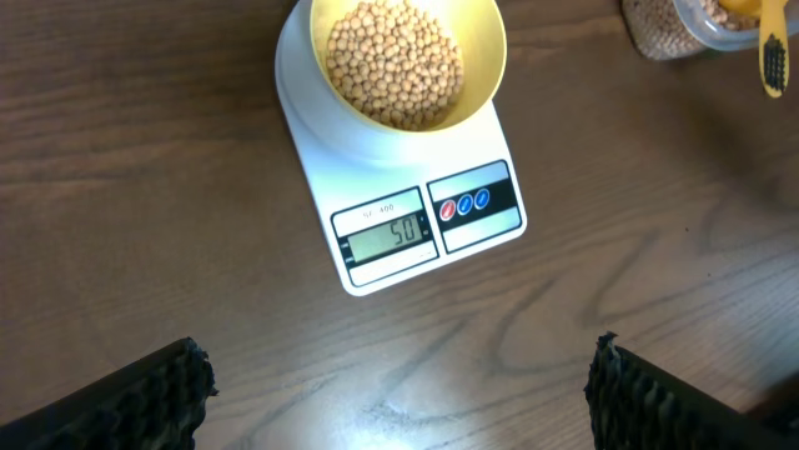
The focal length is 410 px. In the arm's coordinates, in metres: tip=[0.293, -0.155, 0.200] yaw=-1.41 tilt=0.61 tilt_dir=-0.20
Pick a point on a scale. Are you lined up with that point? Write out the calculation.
Scale: pixel (417, 195)
Spot straight below the gripper: (333, 302)
Error right in the picture ≈ 0.056 m
Error up in the picture ≈ 0.078 m
Picture right, in the arm's axes = (cos(yaw), sin(yaw)) = (cos(-1.41), sin(-1.41)) = (0.160, -0.987)
Picture up, in the arm's axes = (-sin(yaw), cos(yaw)) = (0.987, 0.160)
Move = error right × picture right + error up × picture up = 0.056 × (0.160, -0.987) + 0.078 × (0.987, 0.160) = (0.086, -0.043) m
Target = tip + move = (0.293, -0.155) + (0.086, -0.043) = (0.379, -0.198) m
Length of the move = √(0.086² + (-0.043)²) = 0.096 m
Lined up (within 0.02 m)? 0.096 ≥ 0.02, so no
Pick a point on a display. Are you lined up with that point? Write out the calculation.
Display: pixel (397, 233)
Spot straight below the gripper: (333, 302)
Error right in the picture ≈ 0.043 m
Error up in the picture ≈ 0.051 m
Picture right, in the arm's axes = (cos(yaw), sin(yaw)) = (cos(-1.41), sin(-1.41)) = (0.160, -0.987)
Picture up, in the arm's axes = (-sin(yaw), cos(yaw)) = (0.987, 0.160)
Move = error right × picture right + error up × picture up = 0.043 × (0.160, -0.987) + 0.051 × (0.987, 0.160) = (0.057, -0.034) m
Target = tip + move = (0.293, -0.155) + (0.057, -0.034) = (0.350, -0.189) m
Length of the move = √(0.057² + (-0.034)²) = 0.066 m
Lined up (within 0.02 m)? 0.066 ≥ 0.02, so no
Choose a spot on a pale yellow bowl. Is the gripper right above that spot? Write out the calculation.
Pale yellow bowl: pixel (481, 66)
Spot straight below the gripper: (333, 302)
Error right in the picture ≈ 0.087 m
Error up in the picture ≈ 0.157 m
Picture right, in the arm's axes = (cos(yaw), sin(yaw)) = (cos(-1.41), sin(-1.41)) = (0.160, -0.987)
Picture up, in the arm's axes = (-sin(yaw), cos(yaw)) = (0.987, 0.160)
Move = error right × picture right + error up × picture up = 0.087 × (0.160, -0.987) + 0.157 × (0.987, 0.160) = (0.169, -0.061) m
Target = tip + move = (0.293, -0.155) + (0.169, -0.061) = (0.462, -0.216) m
Length of the move = √(0.169² + (-0.061)²) = 0.180 m
Lined up (within 0.02 m)? 0.180 ≥ 0.02, so no
